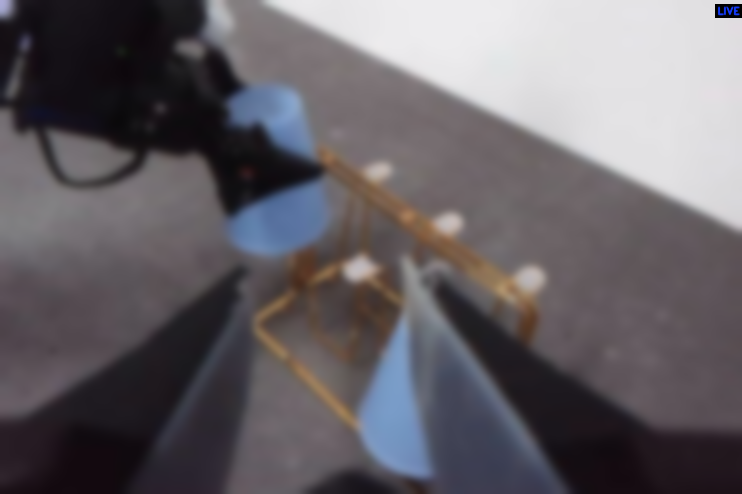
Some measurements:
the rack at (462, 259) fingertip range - 434 mm
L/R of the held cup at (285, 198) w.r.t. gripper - left
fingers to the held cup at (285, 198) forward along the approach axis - 342 mm
